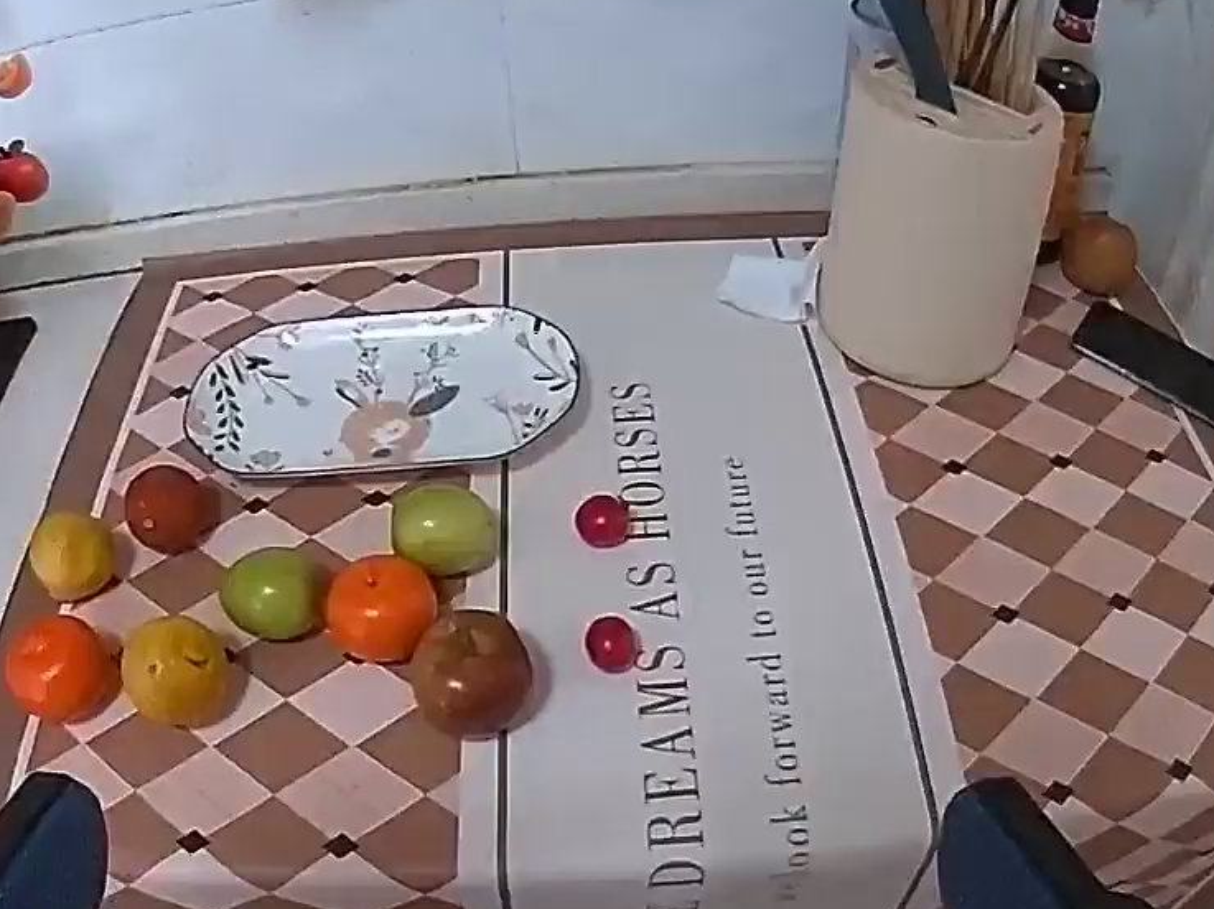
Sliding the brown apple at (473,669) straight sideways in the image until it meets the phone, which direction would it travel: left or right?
Right

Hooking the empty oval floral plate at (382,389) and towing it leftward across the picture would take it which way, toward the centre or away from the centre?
Away from the centre

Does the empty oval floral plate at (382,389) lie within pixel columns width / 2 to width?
No

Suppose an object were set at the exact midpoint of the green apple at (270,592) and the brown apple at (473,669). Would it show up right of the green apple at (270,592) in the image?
Yes

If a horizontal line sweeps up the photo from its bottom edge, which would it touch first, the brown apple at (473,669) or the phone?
The brown apple

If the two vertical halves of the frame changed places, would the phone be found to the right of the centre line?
No

